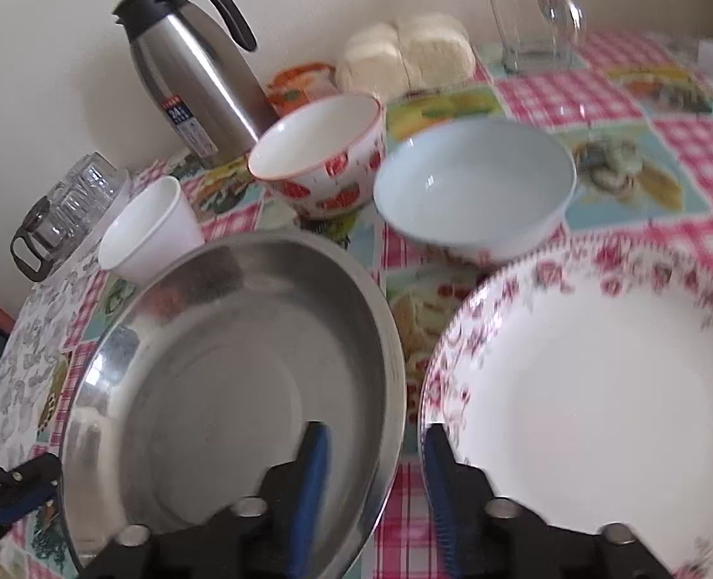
Seen from the camera, the steel plate at (236, 378) lies at a depth of 21 cm.
The white bowl at (153, 237) and the pale blue bowl at (473, 186) differ in depth, and the closer of them is the pale blue bowl.
The nearer to the camera, of the steel thermos jug at (197, 70) and the floral plate at (608, 404), is the floral plate.
When point (113, 265) and point (624, 299) are compared by distance to the camera, the closer is point (624, 299).
Measured point to point, the steel thermos jug at (197, 70) and the steel plate at (236, 378) are 38 cm apart.
Measured in 3D, the distance from the pale blue bowl at (473, 186) to point (61, 137) is 82 cm.
Of point (61, 137) and point (529, 84), the one sitting further away is point (61, 137).
The z-distance from the camera to point (87, 184) is 55 cm.
